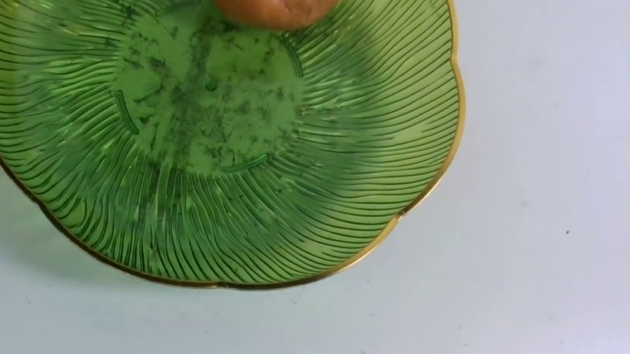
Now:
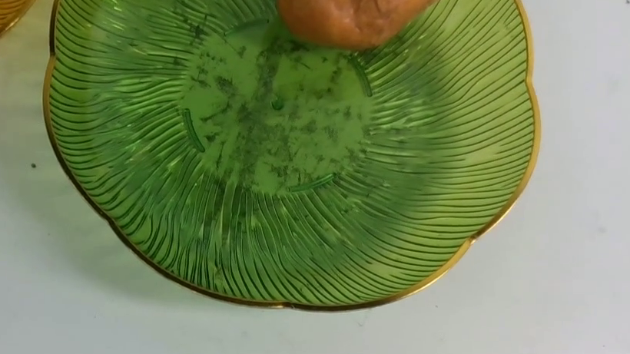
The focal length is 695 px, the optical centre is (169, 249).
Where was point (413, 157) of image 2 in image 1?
[344, 137]
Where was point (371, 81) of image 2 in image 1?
[302, 62]
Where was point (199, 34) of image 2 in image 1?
[130, 14]
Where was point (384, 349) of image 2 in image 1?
[318, 325]
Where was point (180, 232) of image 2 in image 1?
[114, 215]
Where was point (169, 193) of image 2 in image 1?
[103, 176]
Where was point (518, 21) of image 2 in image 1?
[443, 1]
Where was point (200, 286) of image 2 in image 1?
[135, 268]
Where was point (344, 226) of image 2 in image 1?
[278, 205]
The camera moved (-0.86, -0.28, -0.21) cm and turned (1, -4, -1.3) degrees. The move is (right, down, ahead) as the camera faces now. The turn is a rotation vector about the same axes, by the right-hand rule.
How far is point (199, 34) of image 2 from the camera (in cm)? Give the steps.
Match in image 1: (130, 14)
Lens distortion: small
Without the rotation = (130, 14) rotated by (-1, 4, 1.3) degrees = (184, 27)
Parallax in x = 184 - 199 = -15 px
Pixels from centre = 184 - 169 = 15 px
Depth = (focal length * move right - pixels from centre * move ahead) / parallax = (695 * (-0.86) - 15 * (-0.21)) / (-15) = (-597.7 - (-3.15)) / (-15) = -594.55 / (-15) = 39.6 cm
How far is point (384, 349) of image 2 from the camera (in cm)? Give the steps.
Match in image 1: (318, 325)
Lens distortion: small
Without the rotation = (318, 325) rotated by (-1, 4, 1.3) degrees = (368, 343)
Parallax in x = 368 - 384 = -16 px
Pixels from centre = 368 - 169 = 199 px
Depth = (focal length * move right - pixels from centre * move ahead) / parallax = (695 * (-0.86) - 199 * (-0.21)) / (-16) = (-597.7 - (-41.79)) / (-16) = -555.91 / (-16) = 34.7 cm
